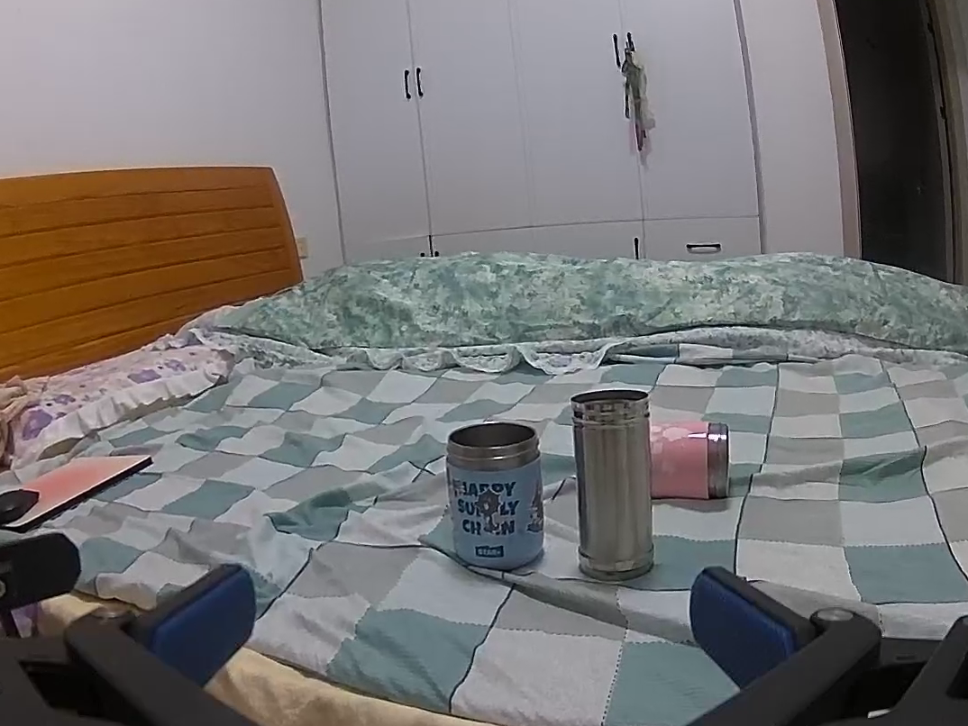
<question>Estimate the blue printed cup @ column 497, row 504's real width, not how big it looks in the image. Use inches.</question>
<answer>Looks like 3.0 in.</answer>
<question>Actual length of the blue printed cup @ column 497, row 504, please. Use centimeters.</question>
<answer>Probably 12.9 cm.</answer>
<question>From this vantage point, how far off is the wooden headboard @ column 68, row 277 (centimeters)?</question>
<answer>That's 145.7 cm.</answer>
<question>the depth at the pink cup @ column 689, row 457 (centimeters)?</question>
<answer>Depth: 62.2 cm.</answer>
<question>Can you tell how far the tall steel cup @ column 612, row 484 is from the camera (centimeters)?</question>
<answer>Somewhere near 51.4 cm.</answer>
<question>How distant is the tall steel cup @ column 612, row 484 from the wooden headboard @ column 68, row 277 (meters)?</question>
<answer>Just about 1.528 m.</answer>
